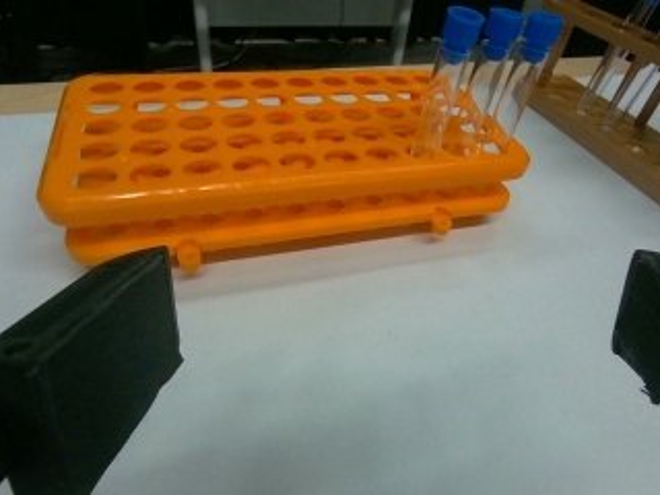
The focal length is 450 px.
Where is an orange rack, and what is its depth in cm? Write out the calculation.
Location: (205, 161)
Edge pixels: (41, 174), (526, 163)
Size in the image = √((526 − 41)² + (174 − 163)²) = 485 px
Actual size ≈ 23.9 cm
Distance = focal length × actual size ÷ size in the image = 450 × 23.9 ÷ 485 = 22.2 cm
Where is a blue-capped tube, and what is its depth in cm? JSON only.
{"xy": [463, 23], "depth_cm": 18.6}
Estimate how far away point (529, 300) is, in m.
0.24
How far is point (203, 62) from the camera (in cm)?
156.5
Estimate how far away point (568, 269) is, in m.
0.26
